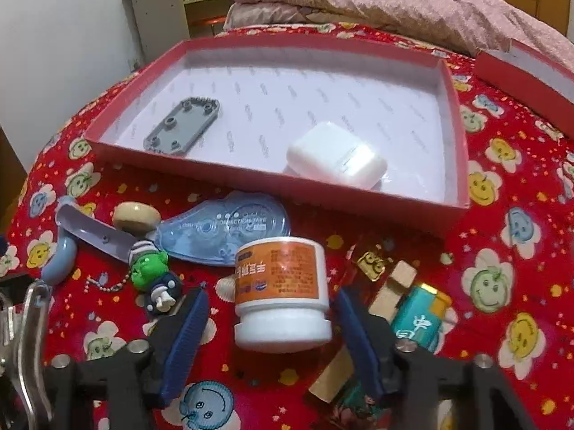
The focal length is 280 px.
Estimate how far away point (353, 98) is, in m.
0.21
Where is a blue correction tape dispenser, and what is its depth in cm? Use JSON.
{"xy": [209, 233], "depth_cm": 15.0}
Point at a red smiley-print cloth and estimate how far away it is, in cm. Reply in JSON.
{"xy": [508, 274], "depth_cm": 11.9}
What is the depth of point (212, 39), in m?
0.26
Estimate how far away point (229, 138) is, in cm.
20.2
